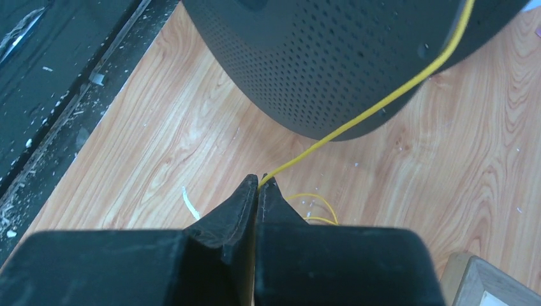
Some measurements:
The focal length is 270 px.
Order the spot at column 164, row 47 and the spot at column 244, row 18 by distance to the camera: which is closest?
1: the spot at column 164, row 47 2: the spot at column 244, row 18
2

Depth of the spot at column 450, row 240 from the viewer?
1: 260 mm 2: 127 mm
1

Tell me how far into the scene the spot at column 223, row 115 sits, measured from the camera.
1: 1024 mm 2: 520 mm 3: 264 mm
3

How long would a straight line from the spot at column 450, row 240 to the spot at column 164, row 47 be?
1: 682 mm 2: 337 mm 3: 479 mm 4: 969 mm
2

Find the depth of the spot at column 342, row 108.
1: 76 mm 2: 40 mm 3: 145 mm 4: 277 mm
3

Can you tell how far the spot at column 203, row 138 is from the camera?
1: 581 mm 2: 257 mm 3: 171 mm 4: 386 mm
2

